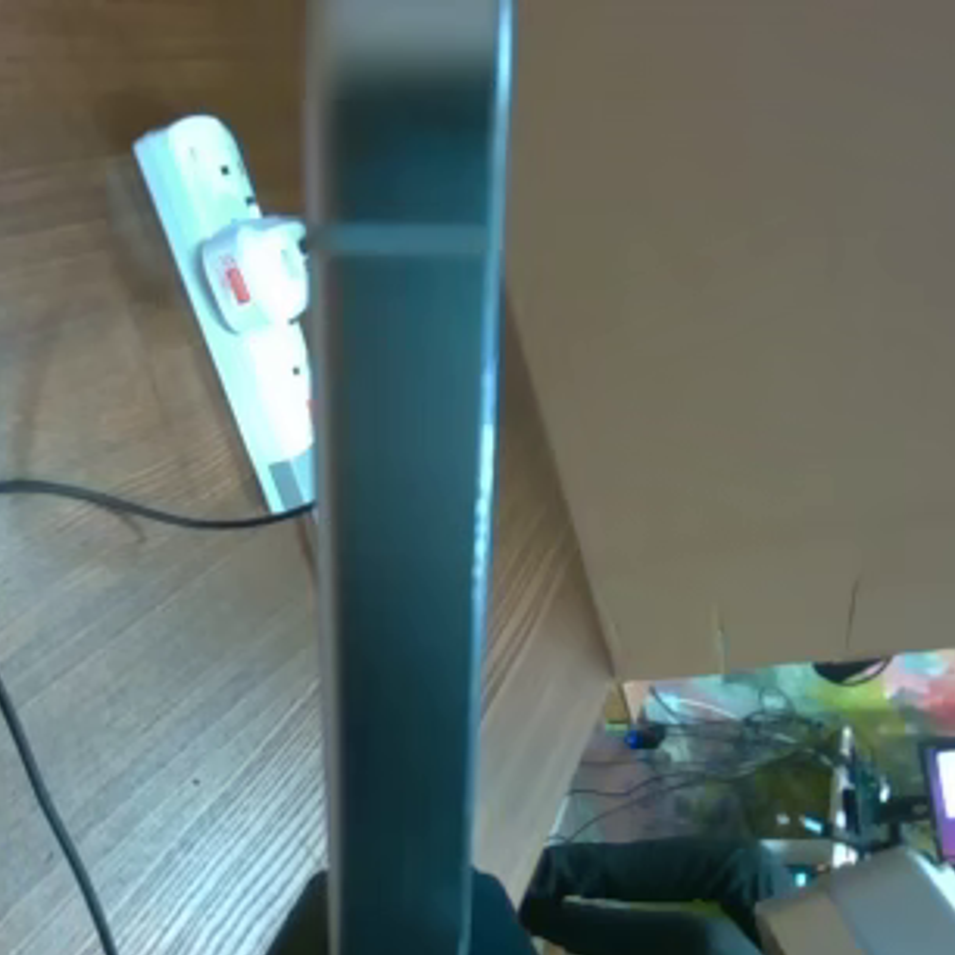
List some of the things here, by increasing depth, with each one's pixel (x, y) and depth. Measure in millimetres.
1. white power plug: [254, 269], 478 mm
2. white power strip: [195, 170], 490 mm
3. black cable: [788, 728], 2462 mm

